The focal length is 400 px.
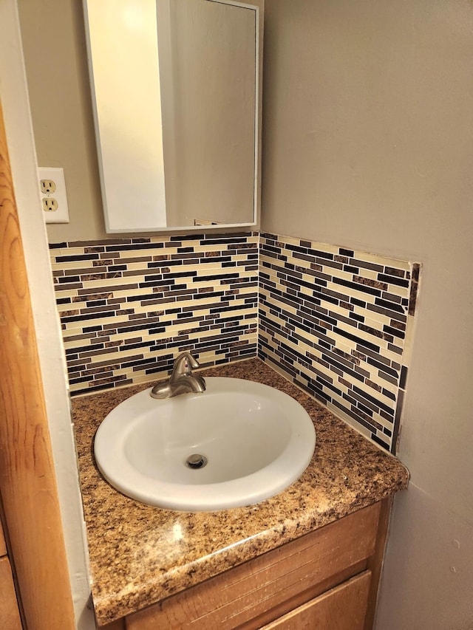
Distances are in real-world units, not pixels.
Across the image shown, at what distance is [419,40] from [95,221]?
0.77m

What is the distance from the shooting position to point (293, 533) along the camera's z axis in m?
0.72

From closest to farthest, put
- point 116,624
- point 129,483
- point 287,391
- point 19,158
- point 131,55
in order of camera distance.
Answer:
point 19,158 < point 116,624 < point 129,483 < point 131,55 < point 287,391

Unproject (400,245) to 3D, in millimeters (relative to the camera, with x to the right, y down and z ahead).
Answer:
(316, -134, 780)

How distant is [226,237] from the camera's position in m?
1.17

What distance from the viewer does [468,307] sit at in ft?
2.21

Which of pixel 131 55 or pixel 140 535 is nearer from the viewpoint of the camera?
pixel 140 535

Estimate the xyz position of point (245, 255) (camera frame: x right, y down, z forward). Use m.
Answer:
(0.03, -0.18, 1.22)

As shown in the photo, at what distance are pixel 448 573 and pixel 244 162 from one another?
1.06 meters

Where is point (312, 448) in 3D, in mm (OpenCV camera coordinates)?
(164, 290, 877)

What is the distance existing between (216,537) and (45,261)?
1.78 ft

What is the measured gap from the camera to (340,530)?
82 centimetres

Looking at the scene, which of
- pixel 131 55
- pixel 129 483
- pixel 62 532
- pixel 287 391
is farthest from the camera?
pixel 287 391

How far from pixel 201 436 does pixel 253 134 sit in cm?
84

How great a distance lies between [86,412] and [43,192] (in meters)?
0.55

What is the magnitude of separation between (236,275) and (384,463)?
649mm

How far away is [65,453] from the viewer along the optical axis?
0.47 metres

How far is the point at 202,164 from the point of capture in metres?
1.11

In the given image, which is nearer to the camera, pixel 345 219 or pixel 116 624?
pixel 116 624

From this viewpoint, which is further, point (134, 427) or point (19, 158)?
point (134, 427)

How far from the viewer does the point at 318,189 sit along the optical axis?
961 mm

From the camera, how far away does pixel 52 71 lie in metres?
0.88

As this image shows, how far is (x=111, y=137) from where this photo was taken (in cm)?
95
